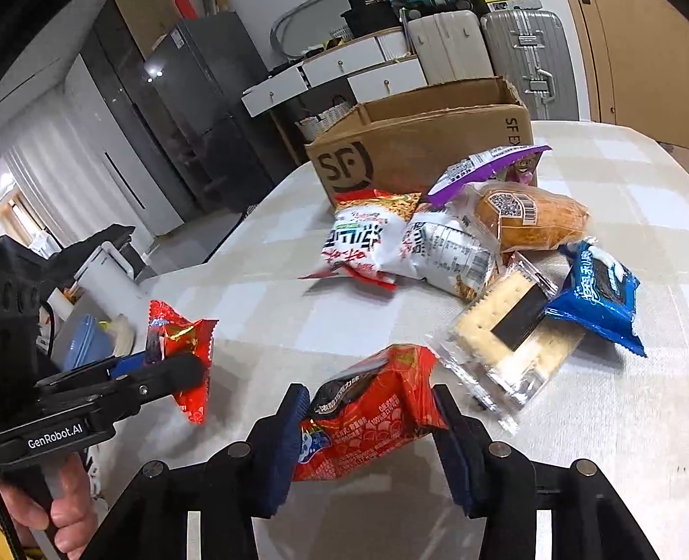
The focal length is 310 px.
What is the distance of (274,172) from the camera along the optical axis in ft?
6.060

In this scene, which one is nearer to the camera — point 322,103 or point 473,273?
point 473,273

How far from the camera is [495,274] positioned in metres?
0.170

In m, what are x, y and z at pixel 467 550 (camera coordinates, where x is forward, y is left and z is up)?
(0.086, -0.053, -0.119)

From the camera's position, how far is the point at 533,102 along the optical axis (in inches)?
36.90

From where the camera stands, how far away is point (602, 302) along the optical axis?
10.9 centimetres

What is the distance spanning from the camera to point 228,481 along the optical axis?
5.8cm

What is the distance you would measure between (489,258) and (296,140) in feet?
5.975

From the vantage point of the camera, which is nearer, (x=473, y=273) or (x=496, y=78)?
(x=473, y=273)

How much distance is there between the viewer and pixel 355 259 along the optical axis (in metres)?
0.223

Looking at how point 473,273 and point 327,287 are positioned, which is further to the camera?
point 327,287

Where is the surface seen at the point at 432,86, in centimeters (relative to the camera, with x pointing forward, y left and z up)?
(30.6, -9.9, 24.1)

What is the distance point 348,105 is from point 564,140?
1.414m

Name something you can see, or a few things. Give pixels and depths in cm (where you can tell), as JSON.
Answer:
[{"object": "wrapped bun", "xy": [532, 215], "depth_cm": 15.1}, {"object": "blue Oreo pack", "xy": [601, 292], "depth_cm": 11.3}, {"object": "purple-edged bag", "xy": [482, 168], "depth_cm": 17.4}, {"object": "clear cracker pack", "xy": [507, 342]}]

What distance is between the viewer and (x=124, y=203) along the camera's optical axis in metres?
2.666

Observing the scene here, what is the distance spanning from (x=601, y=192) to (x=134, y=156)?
318.2cm

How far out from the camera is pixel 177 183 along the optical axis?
2279 mm

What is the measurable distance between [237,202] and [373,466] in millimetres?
2284
